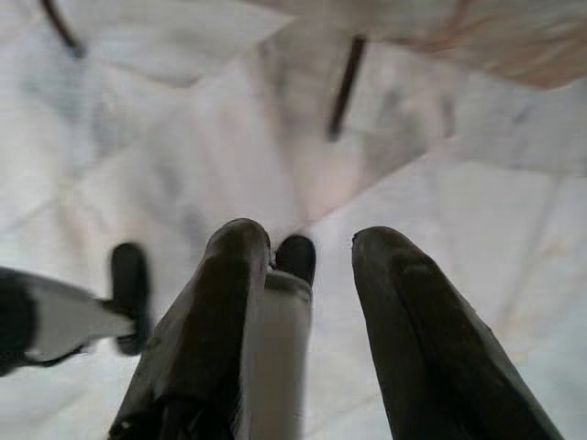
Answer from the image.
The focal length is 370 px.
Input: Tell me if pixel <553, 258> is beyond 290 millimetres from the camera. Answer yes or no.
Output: yes
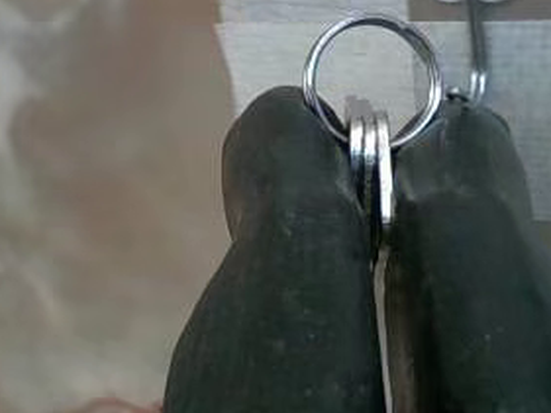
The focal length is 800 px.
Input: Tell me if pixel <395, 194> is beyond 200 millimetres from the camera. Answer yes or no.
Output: no
